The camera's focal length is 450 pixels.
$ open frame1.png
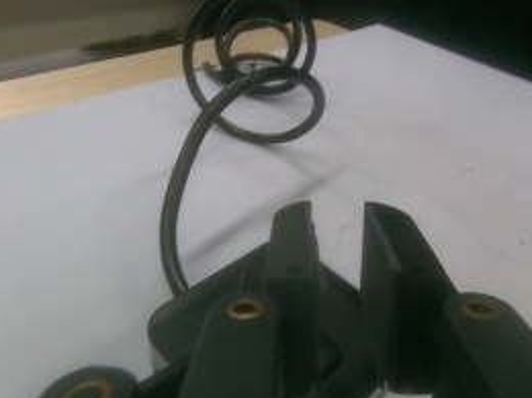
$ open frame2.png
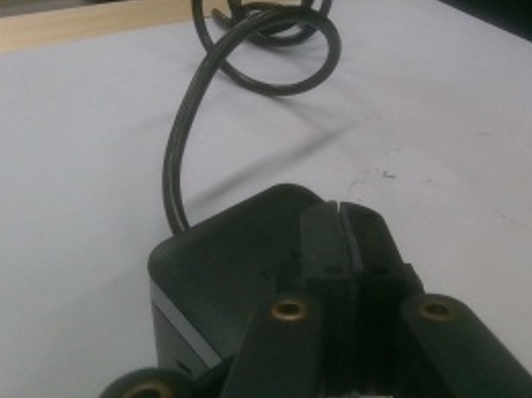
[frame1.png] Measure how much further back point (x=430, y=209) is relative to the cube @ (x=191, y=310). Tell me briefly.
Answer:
14.5cm more distance.
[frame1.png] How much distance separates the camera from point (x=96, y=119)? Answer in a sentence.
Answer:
I'd say 31.4cm.
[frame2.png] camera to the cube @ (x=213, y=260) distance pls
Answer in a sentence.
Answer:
It's 11.9cm away.
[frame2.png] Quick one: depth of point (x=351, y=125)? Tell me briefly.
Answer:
28.6cm.
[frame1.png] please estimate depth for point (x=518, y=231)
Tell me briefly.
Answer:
Estimated at 26.1cm.
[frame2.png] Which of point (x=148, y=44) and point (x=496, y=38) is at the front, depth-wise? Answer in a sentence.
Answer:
Point (x=148, y=44) is closer.
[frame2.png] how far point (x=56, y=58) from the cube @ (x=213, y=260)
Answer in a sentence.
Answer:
The distance is about 23.9cm.
